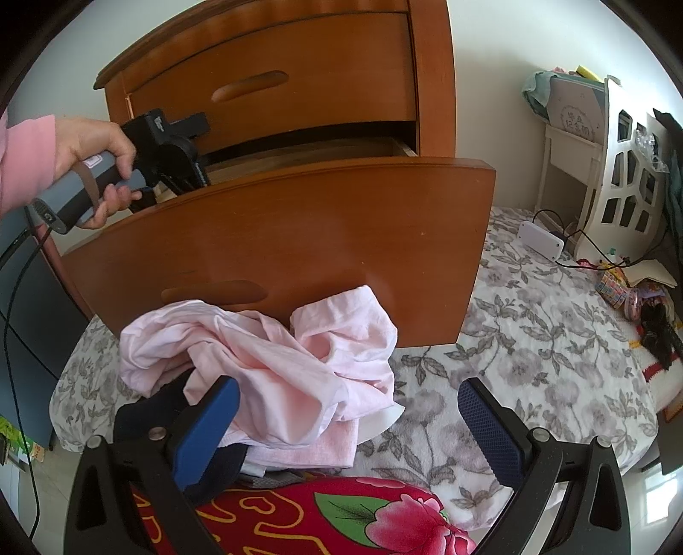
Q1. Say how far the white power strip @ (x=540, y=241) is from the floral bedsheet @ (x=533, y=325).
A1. 24.0 centimeters

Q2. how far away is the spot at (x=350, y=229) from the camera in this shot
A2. 13.6 centimeters

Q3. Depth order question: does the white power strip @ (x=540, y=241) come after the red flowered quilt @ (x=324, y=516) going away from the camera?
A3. Yes

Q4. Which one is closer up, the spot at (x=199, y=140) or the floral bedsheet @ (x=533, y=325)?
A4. The spot at (x=199, y=140)

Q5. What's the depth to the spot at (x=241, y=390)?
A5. 10.8 centimeters

